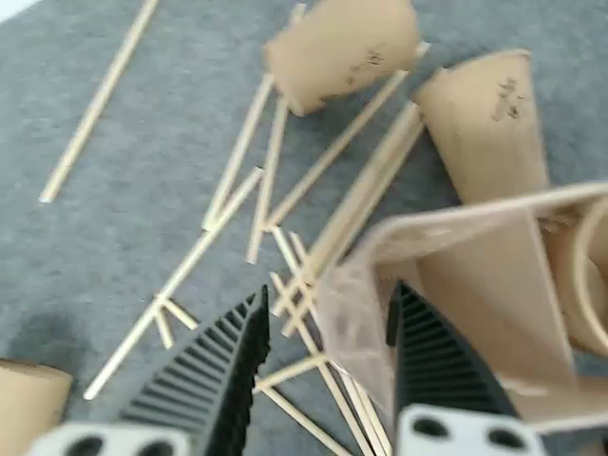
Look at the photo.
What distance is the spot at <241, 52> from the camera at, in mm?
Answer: 339 mm
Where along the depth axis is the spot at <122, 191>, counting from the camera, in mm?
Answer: 320 mm
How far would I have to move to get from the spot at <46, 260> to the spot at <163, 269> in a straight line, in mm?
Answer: 86 mm
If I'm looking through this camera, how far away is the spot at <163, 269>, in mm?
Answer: 309 mm
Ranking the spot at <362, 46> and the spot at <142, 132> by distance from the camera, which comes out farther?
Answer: The spot at <142, 132>
